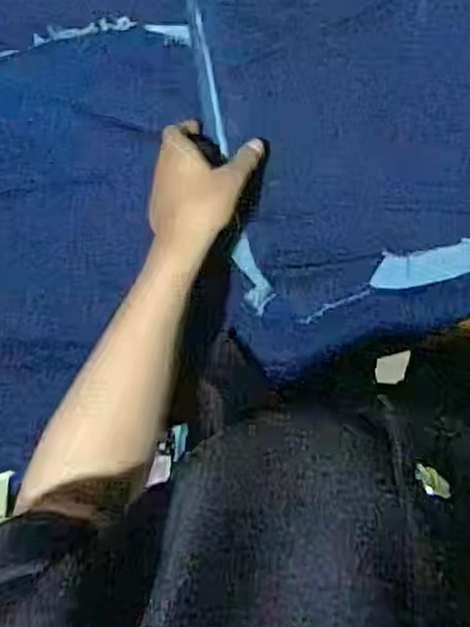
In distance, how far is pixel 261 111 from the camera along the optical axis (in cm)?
56.5

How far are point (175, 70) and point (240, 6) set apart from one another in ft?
0.27

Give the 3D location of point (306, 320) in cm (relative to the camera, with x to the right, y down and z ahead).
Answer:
(6.2, 0.0, 59.1)

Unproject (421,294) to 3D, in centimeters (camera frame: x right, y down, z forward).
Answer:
(15.9, -2.2, 57.5)

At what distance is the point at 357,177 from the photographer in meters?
0.57

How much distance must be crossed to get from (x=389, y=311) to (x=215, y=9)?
0.31 meters

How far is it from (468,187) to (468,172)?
1.3cm

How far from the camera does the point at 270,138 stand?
1.866 feet

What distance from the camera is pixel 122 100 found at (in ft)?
1.93

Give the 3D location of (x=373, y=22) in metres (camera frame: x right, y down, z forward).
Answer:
(0.122, -0.255, 0.537)

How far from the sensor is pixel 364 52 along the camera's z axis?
21.47 inches

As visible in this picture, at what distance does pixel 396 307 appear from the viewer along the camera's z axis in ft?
1.90

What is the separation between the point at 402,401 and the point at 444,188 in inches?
7.18

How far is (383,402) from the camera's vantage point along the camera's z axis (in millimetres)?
585

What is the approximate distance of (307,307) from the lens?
23.27 inches

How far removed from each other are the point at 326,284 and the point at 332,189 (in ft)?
0.27

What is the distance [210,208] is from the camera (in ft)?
1.59
